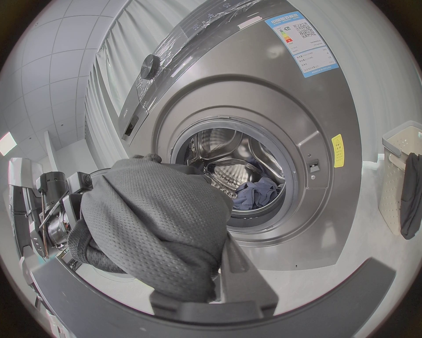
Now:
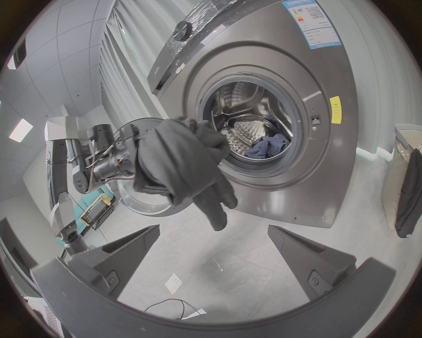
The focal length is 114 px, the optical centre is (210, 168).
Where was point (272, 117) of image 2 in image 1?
[254, 158]
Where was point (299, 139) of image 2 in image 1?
[295, 191]
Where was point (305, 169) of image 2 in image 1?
[302, 220]
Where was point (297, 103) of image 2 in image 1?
[290, 151]
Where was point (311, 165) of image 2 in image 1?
[310, 215]
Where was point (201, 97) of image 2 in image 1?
[171, 146]
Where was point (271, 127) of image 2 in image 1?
[254, 169]
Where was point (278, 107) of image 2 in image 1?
[260, 148]
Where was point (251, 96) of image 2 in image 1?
[230, 139]
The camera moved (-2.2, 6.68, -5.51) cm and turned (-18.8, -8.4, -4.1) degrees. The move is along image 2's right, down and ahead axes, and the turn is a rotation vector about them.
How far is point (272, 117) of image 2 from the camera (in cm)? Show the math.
Same point in image 1: (254, 158)
Lens distortion: too large to triangulate
Estimated depth ≈ 46.0 cm
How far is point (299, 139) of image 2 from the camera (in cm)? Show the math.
Same point in image 1: (295, 191)
Lens distortion: too large to triangulate
Estimated depth ≈ 22.2 cm
